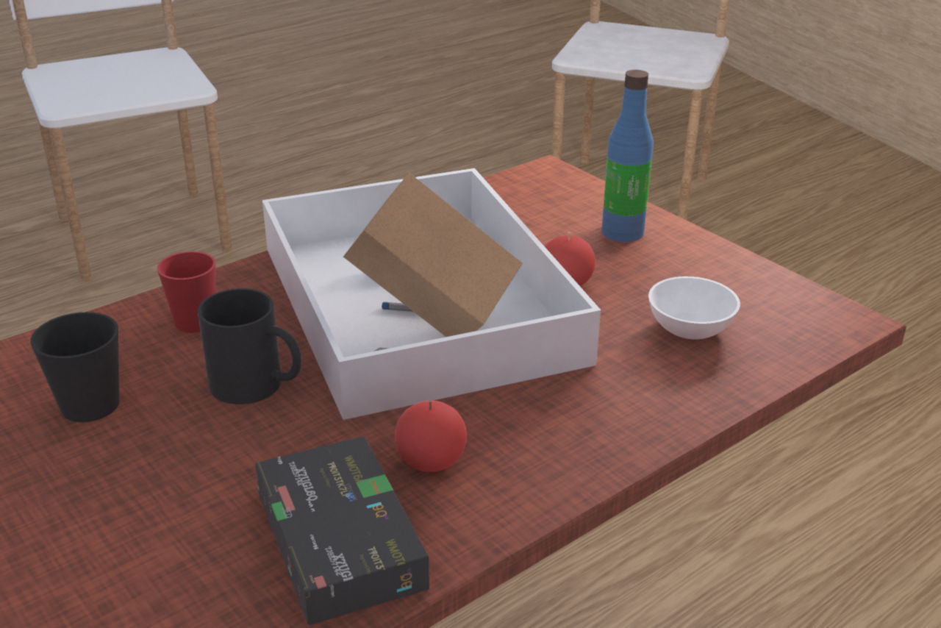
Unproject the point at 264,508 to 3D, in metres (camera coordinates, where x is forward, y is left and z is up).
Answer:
(1.054, 0.198, -0.187)

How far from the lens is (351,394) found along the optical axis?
3.813ft

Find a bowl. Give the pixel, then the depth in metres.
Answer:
[693, 306], 1.356 metres

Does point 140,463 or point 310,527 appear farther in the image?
point 140,463

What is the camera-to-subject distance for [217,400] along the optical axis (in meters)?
1.203

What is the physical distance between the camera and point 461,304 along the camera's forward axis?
4.032ft

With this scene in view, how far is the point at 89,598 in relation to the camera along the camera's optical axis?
958 millimetres

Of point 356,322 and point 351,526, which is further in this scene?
point 356,322

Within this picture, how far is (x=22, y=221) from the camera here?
3.196 meters

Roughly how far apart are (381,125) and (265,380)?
273.3 centimetres

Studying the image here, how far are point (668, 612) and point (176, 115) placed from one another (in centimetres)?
269.0

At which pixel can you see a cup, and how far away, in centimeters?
[83, 374], 112.8 centimeters

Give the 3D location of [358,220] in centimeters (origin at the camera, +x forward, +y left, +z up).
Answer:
(151.1, 15.4, 12.8)

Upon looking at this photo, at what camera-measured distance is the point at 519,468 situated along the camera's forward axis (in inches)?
43.70

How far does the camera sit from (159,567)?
0.990 m

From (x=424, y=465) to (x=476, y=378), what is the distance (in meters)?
0.165

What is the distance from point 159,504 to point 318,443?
0.171 m

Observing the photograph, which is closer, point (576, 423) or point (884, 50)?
point (576, 423)

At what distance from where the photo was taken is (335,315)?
134.7 cm
